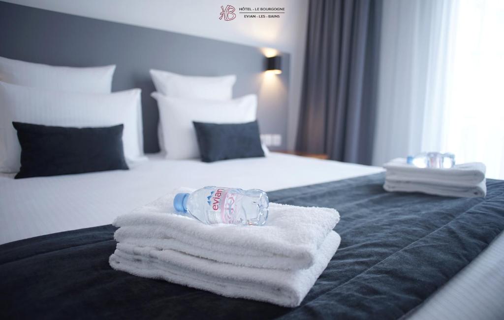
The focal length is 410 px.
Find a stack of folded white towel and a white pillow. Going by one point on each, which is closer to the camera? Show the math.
Stack of folded white towel: pixel (228, 251), depth: about 71.5 cm
White pillow: pixel (197, 112), depth: about 212.3 cm
Depths: 71.5 < 212.3
Closer: stack of folded white towel
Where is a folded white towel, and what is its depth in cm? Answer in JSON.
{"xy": [226, 273], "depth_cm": 69.9}
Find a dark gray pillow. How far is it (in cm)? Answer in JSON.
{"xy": [68, 149], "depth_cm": 156.9}
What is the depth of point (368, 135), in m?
2.96
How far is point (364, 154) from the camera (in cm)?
301.2
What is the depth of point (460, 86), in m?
2.49
